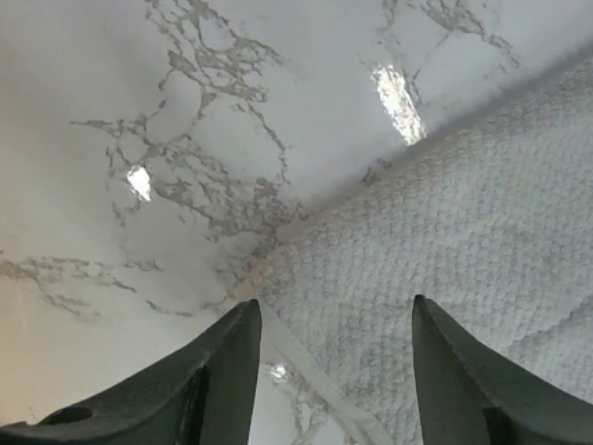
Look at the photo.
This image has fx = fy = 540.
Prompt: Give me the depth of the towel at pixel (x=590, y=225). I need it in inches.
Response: 8.9 inches

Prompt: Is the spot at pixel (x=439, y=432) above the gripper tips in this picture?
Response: no

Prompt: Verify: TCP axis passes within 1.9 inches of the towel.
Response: no

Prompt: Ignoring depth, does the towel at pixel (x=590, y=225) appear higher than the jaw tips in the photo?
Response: yes

